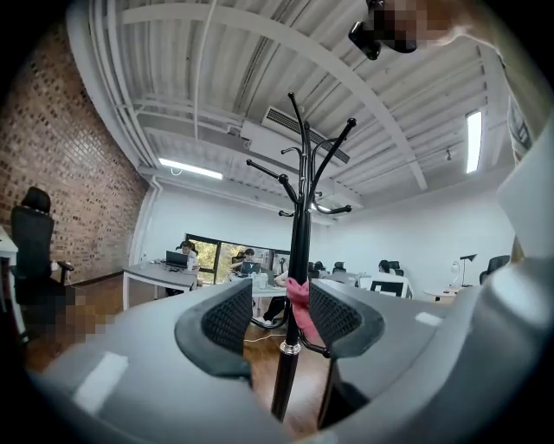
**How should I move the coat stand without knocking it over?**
Hold it firmly by its central pole and keep it upright as you move it slowly.

**Of the spot at pixel (344, 241) and the spot at pixel (240, 179), which is a longer way from the camera?**
spot at pixel (344, 241)

**What is the depth value of the pole near (298, 252) (centimetres)?**
31

**The spot at pixel (356, 212) vs the spot at pixel (366, 166): is the first one farther from the camera? Yes or no?**
yes

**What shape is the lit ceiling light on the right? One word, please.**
Rectangular

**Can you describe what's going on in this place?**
This looks like an open office with a brick wall on one side, white walls and a white ceiling with exposed beams. A black coat stand rises in the middle, between the dark jaws of a gripper. People are sitting at desks in the background, near a window.

**How far back from the lens is the spot at pixel (189, 123) (centimetres)?**
159

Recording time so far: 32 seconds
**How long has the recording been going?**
32 seconds

